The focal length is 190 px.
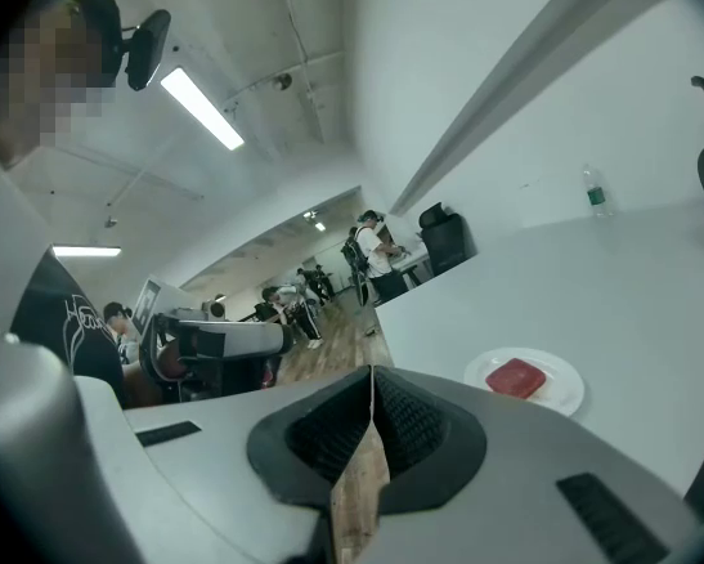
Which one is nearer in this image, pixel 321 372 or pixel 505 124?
pixel 505 124

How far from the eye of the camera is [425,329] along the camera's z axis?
0.495 m

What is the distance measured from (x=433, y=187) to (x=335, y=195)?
5.869 feet

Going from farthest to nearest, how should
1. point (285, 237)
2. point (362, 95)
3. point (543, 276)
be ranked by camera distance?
point (285, 237), point (362, 95), point (543, 276)

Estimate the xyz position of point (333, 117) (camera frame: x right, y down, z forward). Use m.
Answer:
(-0.328, -2.436, 2.381)

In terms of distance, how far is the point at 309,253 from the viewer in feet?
15.357

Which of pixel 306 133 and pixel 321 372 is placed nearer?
pixel 321 372

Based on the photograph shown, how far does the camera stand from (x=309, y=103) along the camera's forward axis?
6.520 feet

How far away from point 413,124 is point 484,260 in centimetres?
113.6

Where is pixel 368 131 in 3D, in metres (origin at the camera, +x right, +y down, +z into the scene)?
(0.162, -1.803, 1.976)

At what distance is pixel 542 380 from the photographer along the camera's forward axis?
16.1 centimetres

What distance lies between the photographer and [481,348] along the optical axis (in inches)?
11.90

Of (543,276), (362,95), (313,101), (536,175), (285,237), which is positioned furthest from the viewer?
(285,237)

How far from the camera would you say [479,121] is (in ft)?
2.476

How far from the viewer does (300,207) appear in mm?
3013

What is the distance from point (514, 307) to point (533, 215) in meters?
0.833

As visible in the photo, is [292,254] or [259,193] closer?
[259,193]

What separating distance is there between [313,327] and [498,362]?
3.457 m

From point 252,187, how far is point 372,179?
6.638ft

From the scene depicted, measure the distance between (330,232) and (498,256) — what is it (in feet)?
14.070

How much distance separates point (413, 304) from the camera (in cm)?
71.8

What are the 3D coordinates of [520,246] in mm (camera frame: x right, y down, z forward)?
(710, -148, 640)

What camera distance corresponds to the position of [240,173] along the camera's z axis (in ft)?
9.604
